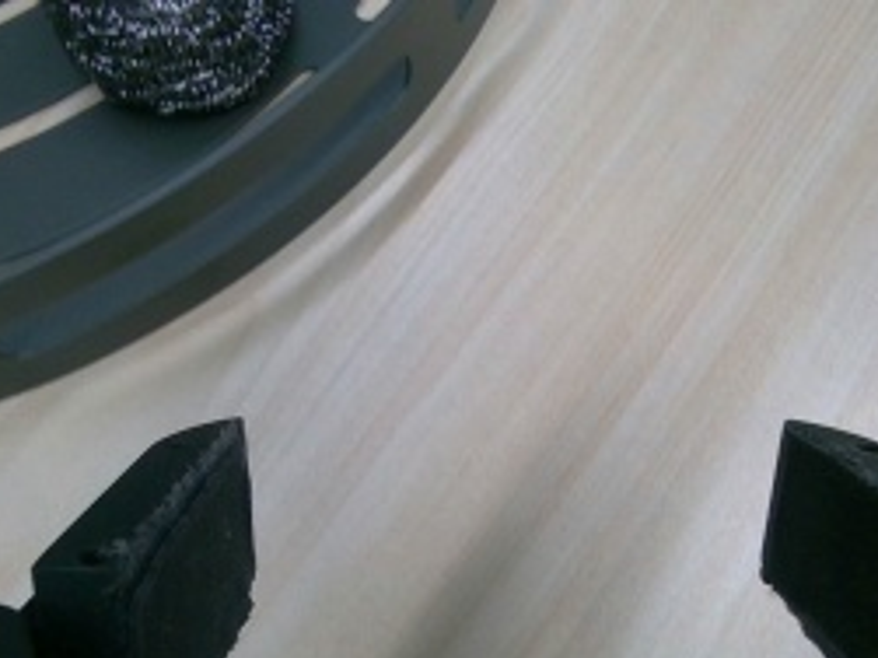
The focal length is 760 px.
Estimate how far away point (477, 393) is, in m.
0.177
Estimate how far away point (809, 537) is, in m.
0.091
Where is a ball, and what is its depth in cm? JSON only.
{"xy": [173, 50], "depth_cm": 17.5}
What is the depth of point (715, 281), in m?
0.186
